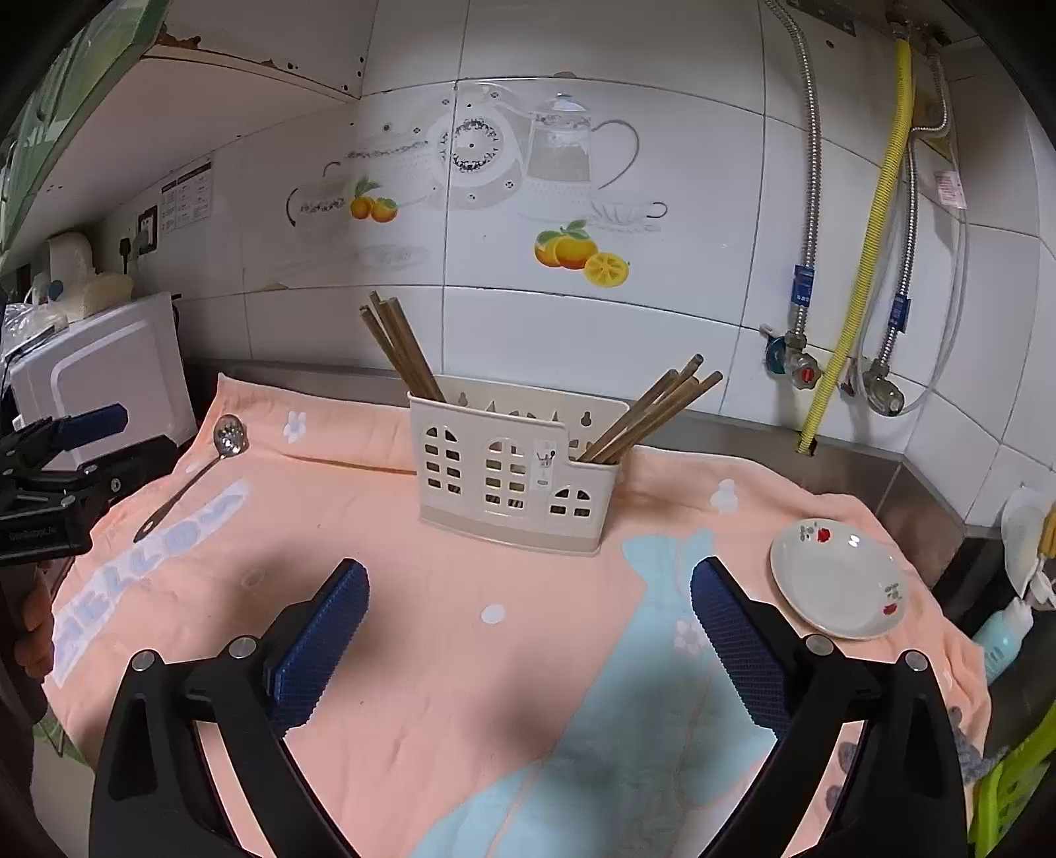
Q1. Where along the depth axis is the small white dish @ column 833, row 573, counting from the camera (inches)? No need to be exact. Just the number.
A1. 14

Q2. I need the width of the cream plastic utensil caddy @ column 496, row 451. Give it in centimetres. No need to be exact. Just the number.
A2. 19

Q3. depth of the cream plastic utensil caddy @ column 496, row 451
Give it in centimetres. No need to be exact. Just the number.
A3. 35

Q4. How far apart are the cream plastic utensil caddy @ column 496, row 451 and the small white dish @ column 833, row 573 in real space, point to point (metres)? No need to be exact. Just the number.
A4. 0.40

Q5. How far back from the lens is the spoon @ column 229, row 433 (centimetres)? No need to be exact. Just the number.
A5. 48

